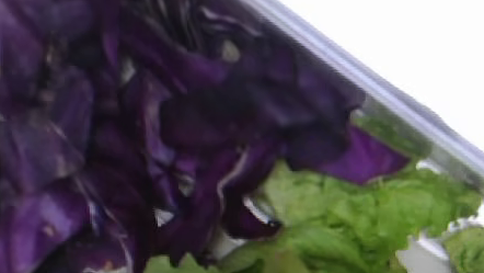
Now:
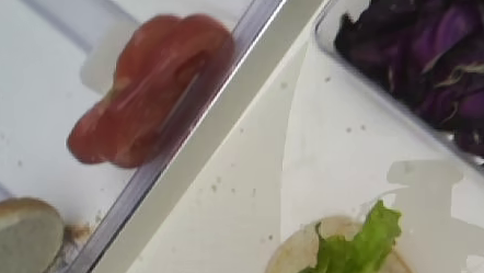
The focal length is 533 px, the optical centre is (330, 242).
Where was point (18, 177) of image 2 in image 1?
out of view
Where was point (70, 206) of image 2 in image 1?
out of view
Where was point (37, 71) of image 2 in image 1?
out of view
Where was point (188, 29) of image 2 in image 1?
out of view
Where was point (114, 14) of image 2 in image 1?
out of view
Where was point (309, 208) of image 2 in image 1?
out of view
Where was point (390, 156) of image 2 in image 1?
out of view
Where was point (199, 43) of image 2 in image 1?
out of view
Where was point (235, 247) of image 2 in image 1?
out of view
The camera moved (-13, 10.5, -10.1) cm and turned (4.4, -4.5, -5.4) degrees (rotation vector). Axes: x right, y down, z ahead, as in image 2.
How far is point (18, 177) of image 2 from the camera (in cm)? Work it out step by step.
Match in image 1: out of view, so can't triangulate
Depth by eye ~ 34.0 cm
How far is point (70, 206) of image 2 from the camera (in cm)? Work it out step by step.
Match in image 1: out of view, so can't triangulate
Depth by eye ~ 33.6 cm
